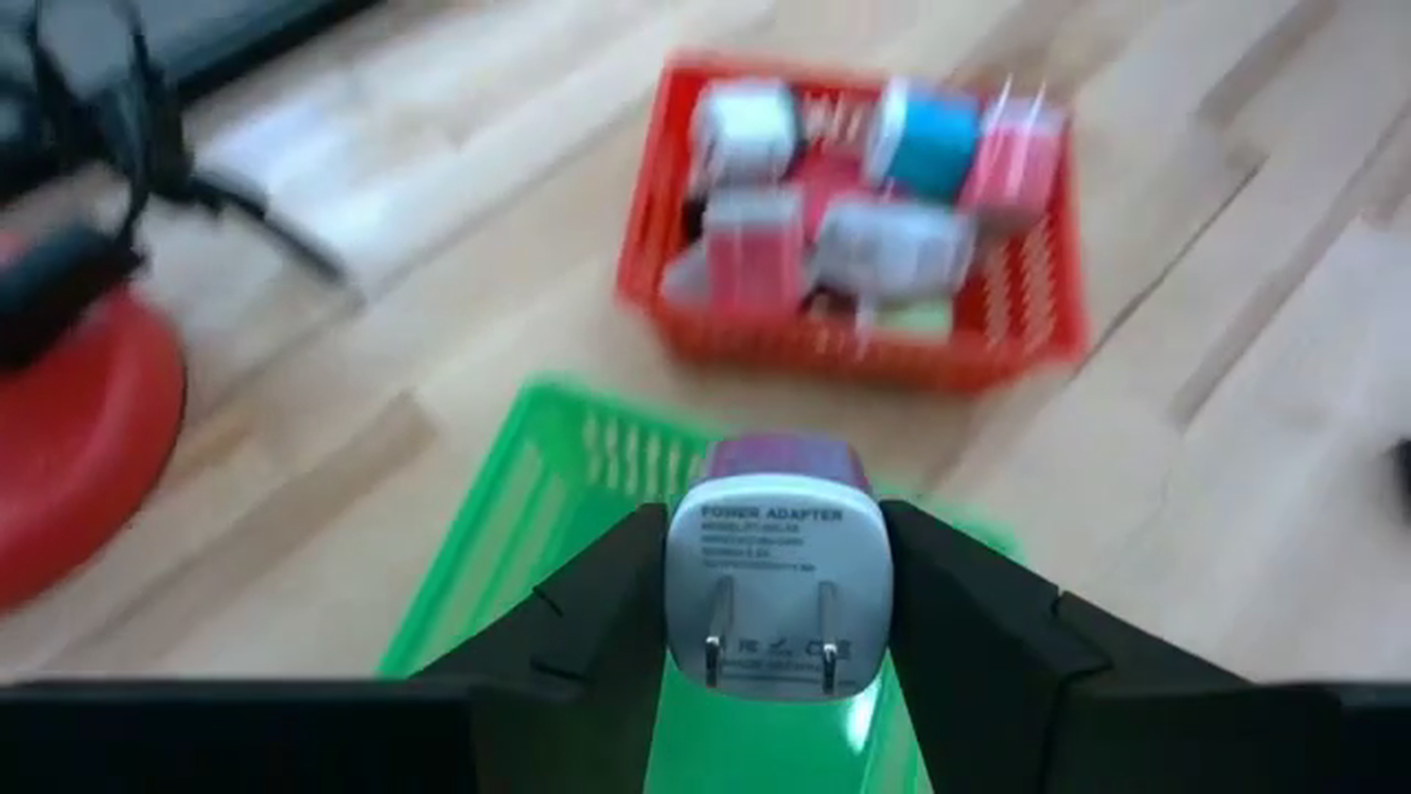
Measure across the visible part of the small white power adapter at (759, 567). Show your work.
True size ≈ 2.8 cm
Opposite edges: (666, 567), (891, 567)
Size in the image = 891 − 666 = 225 px
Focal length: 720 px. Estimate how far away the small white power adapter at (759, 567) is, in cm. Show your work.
Distance from the camera = focal length × true size ÷ size in the image = 720 × 2.8 ÷ 225 = 9.0 cm
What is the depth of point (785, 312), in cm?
23.2
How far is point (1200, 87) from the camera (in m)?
0.354
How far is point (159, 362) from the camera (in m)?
0.253
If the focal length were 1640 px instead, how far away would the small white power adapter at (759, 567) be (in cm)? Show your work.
Distance from the camera = focal length × true size ÷ size in the image = 1640 × 2.8 ÷ 225 = 20.4 cm
